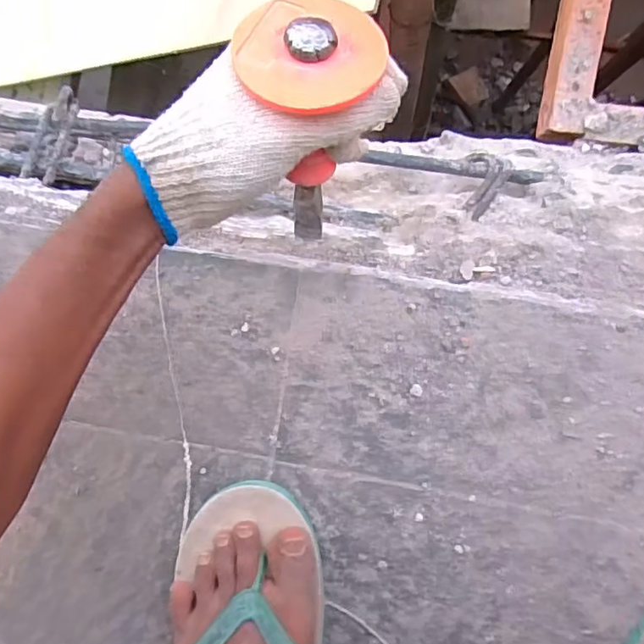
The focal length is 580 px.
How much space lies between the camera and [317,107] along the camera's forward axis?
0.924ft

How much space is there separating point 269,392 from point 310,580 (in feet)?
0.452

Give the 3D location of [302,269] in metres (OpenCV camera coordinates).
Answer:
(-0.014, -0.039, 0.431)

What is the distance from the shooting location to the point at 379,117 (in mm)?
309

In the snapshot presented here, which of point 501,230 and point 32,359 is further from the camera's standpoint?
point 501,230

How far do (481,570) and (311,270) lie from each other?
0.255 metres

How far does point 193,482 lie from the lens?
0.448m

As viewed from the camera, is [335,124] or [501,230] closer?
[335,124]

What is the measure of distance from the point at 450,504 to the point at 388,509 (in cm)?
4.6

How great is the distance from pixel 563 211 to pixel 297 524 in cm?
30.3

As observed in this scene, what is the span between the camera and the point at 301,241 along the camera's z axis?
1.461 feet

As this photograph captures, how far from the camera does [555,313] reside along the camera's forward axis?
0.413m

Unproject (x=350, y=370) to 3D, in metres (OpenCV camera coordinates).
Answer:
(0.021, 0.036, 0.431)

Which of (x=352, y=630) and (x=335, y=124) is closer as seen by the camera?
(x=335, y=124)

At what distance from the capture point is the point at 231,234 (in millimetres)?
451

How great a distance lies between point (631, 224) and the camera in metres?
0.419

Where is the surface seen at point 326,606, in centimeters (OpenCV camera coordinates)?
(0.4, 21.6, 44.5)

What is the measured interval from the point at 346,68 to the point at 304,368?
0.722 feet

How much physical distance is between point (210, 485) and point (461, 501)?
19.0 cm

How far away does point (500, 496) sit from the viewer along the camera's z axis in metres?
0.426

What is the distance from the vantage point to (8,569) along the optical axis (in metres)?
0.475
